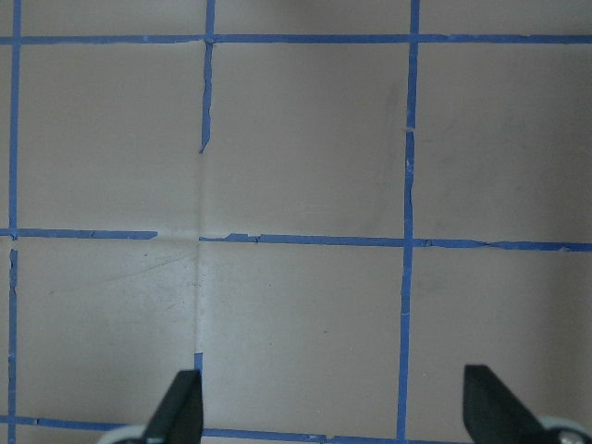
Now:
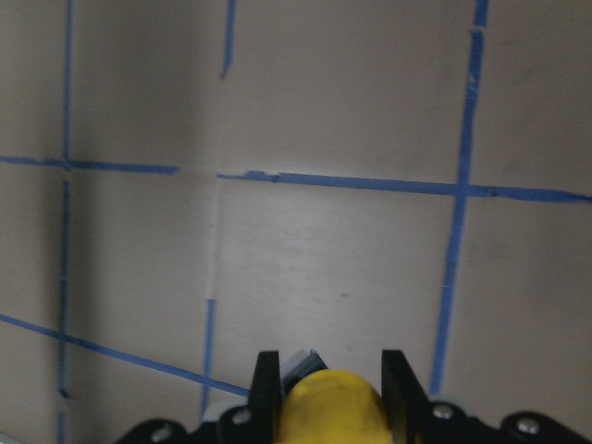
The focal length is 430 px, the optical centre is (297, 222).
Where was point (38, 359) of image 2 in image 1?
out of view
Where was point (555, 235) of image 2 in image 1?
[471, 269]
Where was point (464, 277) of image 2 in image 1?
[415, 305]
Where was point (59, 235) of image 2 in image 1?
[5, 311]
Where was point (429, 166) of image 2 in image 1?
[384, 226]
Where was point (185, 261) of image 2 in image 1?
[167, 321]
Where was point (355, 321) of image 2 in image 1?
[335, 352]
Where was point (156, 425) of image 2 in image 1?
on the gripper
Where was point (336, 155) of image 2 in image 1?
[310, 220]
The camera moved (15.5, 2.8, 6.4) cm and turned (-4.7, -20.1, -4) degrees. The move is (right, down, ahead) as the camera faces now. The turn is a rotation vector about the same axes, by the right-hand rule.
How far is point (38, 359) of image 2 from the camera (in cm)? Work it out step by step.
In image 1: out of view, so can't triangulate
Depth ≈ 61.6 cm
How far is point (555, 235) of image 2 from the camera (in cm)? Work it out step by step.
In image 1: (471, 269)
Lens distortion: small
Without the rotation = (471, 269) rotated by (4.7, 20.1, 4) degrees = (679, 261)
Shift in x = 679 - 555 = 124 px
Pixels from centre = 679 - 297 = 382 px
Depth = (focal length · move right - pixels from centre · move ahead) / shift = (430 · 15.5 - 382 · 6.4) / 124 = (6665 - 2444.8) / 124 = 4220.2 / 124 = 34.0 cm
